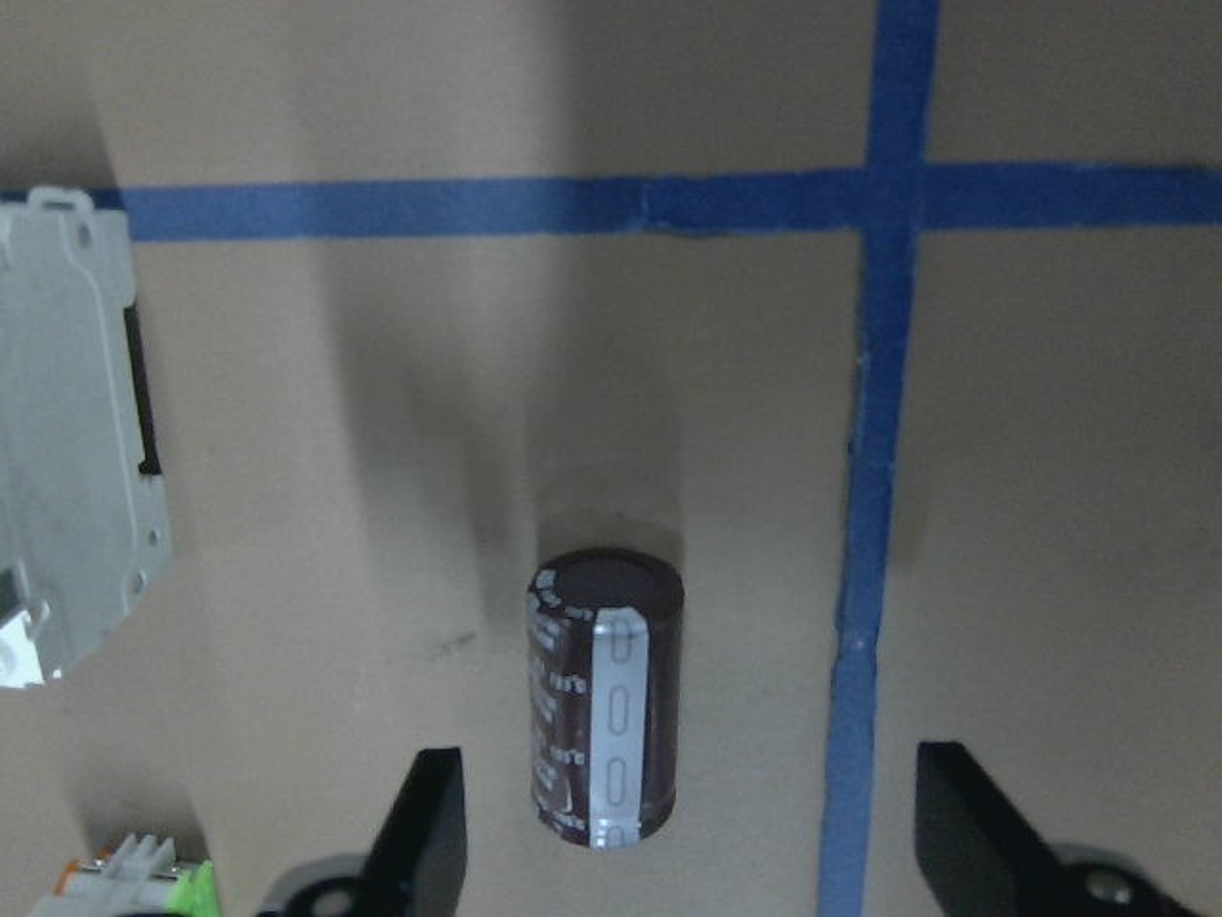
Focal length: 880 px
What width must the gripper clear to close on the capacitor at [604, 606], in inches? 1.1 inches
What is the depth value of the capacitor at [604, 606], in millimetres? 156 millimetres
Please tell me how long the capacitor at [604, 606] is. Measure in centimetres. 5.6 centimetres
